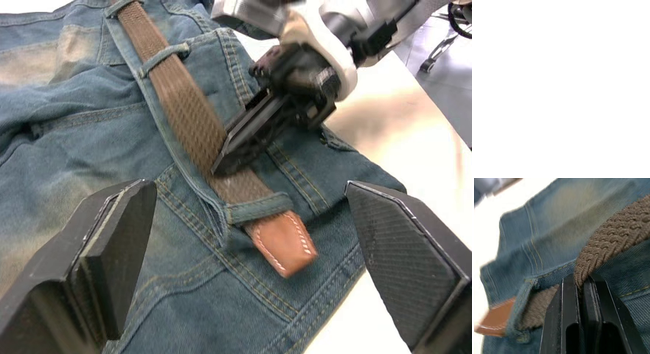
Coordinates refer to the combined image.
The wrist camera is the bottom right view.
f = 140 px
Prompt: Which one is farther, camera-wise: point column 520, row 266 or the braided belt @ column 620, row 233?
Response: Point column 520, row 266

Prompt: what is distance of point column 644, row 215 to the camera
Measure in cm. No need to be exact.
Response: 6cm

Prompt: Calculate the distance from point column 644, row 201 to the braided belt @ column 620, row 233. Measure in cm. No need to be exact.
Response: 2cm

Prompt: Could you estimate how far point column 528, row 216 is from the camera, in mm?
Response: 255mm

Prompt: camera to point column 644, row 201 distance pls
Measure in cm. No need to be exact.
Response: 7cm

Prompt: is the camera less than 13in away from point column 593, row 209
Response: Yep

